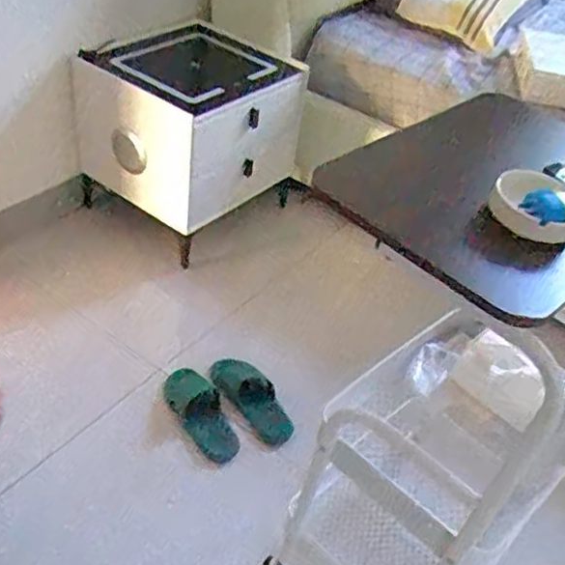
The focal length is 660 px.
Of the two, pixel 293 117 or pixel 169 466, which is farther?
pixel 293 117

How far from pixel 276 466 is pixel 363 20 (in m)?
1.255

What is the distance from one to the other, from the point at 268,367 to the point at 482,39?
1129 millimetres

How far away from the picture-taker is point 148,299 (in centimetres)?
188.4

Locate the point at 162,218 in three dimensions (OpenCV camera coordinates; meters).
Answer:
(-0.313, -0.166, 1.726)

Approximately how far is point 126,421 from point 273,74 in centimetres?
96.3

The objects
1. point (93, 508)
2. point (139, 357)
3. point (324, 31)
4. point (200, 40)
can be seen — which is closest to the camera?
point (93, 508)

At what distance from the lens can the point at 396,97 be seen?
1871 millimetres

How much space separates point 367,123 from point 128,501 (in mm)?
1229

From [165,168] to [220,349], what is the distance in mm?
534

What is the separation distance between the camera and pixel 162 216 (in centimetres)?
171.6

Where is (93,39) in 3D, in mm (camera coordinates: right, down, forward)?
(-457, -587, 1611)

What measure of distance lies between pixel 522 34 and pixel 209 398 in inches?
58.33

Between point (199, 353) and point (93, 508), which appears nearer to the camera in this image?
point (93, 508)

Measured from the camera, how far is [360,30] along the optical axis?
1.889 metres

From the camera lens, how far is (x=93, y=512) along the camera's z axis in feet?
4.216

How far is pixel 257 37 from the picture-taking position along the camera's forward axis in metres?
2.068

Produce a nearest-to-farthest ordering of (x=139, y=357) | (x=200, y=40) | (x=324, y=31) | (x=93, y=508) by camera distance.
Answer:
1. (x=93, y=508)
2. (x=139, y=357)
3. (x=200, y=40)
4. (x=324, y=31)

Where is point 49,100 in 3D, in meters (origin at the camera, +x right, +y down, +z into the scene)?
(-0.589, -0.459, 1.677)

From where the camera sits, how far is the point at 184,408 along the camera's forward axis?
57.47 inches

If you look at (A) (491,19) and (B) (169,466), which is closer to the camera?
(B) (169,466)

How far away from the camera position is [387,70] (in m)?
1.856

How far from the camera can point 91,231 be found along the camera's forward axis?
189.1 cm
